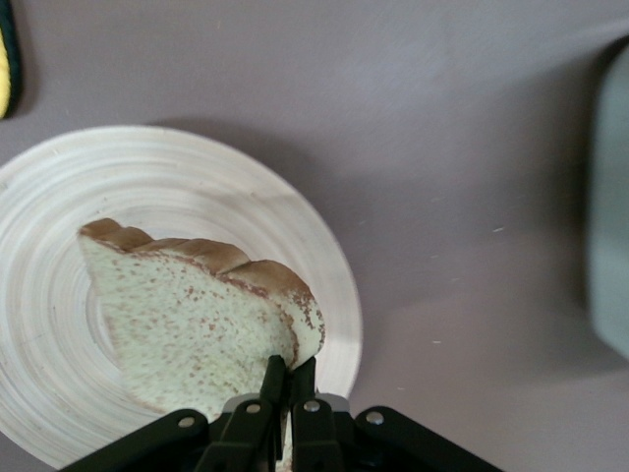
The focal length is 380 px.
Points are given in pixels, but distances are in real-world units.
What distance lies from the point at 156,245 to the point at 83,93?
180mm

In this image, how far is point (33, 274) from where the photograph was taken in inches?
11.34

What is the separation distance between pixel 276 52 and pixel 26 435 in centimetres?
38.0

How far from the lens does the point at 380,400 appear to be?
0.352m

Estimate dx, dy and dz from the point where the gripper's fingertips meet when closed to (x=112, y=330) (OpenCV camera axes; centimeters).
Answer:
(-8.5, -1.6, 1.4)

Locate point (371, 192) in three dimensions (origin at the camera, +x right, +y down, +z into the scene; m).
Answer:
(0.043, -0.035, 0.294)

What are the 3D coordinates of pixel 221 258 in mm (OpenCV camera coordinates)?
(-39, 8, 157)

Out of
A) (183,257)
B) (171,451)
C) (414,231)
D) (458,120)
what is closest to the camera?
(171,451)

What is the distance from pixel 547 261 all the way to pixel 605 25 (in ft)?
0.572

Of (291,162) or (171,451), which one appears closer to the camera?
(171,451)

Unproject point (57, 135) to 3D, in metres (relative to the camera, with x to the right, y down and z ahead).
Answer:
(-0.194, -0.076, 0.281)

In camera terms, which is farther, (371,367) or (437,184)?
(371,367)

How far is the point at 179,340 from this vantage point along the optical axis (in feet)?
0.535

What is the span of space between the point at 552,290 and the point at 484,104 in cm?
16.8

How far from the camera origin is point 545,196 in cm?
29.6

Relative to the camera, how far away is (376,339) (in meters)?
0.333

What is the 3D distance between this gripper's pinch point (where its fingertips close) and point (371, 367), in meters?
0.195

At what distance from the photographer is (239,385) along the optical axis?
6.31 inches

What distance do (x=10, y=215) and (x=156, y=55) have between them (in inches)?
5.98

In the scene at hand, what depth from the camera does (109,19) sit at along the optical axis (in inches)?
10.14

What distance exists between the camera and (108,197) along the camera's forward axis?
0.876 ft

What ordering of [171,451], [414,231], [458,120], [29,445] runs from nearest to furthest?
[171,451] < [458,120] < [414,231] < [29,445]

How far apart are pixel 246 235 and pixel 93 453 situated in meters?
0.186

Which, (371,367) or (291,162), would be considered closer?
(291,162)

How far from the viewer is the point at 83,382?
0.320 meters

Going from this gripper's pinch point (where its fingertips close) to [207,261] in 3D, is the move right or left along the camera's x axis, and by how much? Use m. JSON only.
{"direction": "left", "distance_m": 0.033}

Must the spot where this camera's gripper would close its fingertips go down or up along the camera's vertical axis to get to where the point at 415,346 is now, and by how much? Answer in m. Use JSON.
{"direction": "down", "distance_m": 0.036}
